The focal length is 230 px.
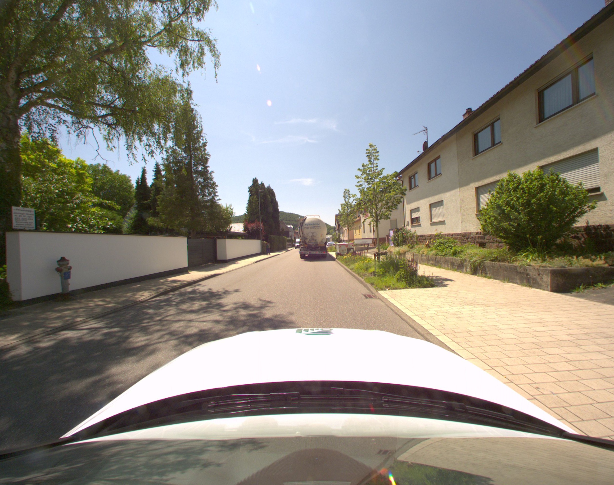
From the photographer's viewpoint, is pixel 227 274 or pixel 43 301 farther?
pixel 227 274

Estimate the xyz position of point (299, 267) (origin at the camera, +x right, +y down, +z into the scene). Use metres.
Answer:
(-0.72, 1.61, 14.11)

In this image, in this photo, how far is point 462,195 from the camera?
12.9 m

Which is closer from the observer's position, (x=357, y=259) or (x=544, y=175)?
(x=544, y=175)

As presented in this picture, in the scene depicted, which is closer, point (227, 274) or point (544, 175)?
point (544, 175)

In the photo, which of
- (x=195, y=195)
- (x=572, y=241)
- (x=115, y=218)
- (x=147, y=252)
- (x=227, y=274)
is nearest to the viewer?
(x=572, y=241)

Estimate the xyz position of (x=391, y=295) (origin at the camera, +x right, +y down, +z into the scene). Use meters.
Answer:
(2.14, 1.44, 6.15)

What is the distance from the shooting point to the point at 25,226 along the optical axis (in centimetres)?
577

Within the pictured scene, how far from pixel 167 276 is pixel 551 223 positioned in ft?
47.1

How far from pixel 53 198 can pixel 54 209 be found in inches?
19.0

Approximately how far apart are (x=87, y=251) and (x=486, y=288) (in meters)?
11.5

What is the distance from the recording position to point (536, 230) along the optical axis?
22.6 feet

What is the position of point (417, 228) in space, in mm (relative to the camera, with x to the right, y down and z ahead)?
(8623, -991, 18695)

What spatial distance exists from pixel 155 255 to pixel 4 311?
4.92 metres

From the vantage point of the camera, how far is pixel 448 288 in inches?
257

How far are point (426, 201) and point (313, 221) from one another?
344 inches

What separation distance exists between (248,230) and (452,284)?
26441 mm

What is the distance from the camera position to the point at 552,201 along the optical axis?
640 cm

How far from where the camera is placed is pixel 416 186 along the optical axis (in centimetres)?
1832

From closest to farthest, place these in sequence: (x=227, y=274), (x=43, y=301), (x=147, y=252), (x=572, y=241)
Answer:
1. (x=43, y=301)
2. (x=572, y=241)
3. (x=147, y=252)
4. (x=227, y=274)

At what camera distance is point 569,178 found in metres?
7.65

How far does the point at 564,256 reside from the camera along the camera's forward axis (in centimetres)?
587

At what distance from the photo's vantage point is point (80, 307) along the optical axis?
220 inches
